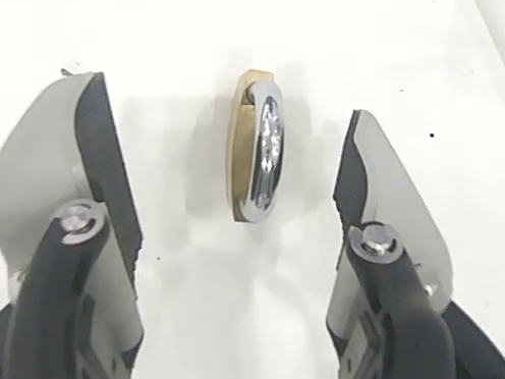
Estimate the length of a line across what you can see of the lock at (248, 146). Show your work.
True size ≈ 1.7 cm
Edge pixels: (227, 146), (283, 148)
Apparent size = √((283 − 227)² + (148 − 146)²) = 56 px
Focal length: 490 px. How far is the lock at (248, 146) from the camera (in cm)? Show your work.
Depth = focal length × true size / apparent size = 490 × 1.7 / 56 = 14.9 cm
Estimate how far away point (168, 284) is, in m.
0.177
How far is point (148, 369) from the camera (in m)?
0.177
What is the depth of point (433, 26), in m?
0.180
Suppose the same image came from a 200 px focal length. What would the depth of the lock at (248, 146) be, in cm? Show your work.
Depth = focal length × true size / apparent size = 200 × 1.7 / 56 = 6.1 cm
